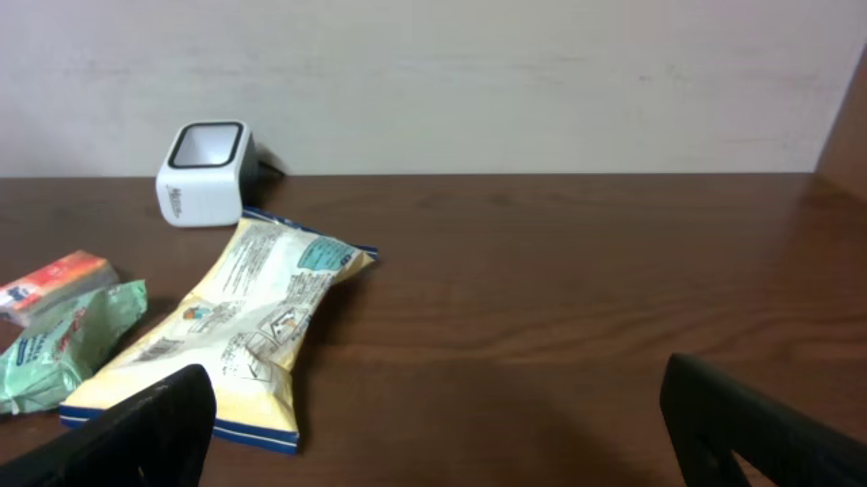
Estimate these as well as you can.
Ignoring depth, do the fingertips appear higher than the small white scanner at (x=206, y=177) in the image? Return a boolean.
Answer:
False
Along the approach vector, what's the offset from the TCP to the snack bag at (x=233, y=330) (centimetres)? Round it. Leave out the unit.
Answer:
16
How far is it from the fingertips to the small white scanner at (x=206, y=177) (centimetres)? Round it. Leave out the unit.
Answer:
45
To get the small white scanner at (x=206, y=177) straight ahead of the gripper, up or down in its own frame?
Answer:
down
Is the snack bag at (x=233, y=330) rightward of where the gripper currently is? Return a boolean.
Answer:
False
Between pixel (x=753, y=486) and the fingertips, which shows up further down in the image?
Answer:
Pixel (x=753, y=486)
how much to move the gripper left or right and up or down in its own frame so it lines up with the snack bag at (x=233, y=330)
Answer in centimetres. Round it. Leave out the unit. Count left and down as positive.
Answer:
13, 10
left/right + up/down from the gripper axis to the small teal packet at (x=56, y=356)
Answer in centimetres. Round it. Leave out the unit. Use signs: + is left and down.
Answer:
24, 11
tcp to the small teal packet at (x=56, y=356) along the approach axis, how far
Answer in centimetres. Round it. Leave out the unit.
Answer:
15
